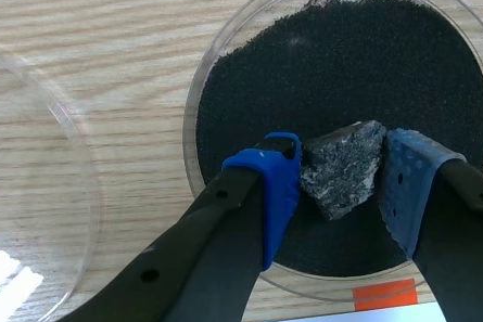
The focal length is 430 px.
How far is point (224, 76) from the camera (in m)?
0.118
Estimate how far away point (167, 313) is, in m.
0.066
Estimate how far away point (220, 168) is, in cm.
12.1
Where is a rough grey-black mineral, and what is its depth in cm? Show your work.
Pixel: (340, 158)
Edge pixels: (303, 165), (375, 172)
Span in the image = √((375 - 303)² + (172 - 165)²) = 72 px
Actual span ≈ 2.3 cm
Distance from the camera = focal length · actual span / span in the image = 430 · 2.3 / 72 = 13.7 cm
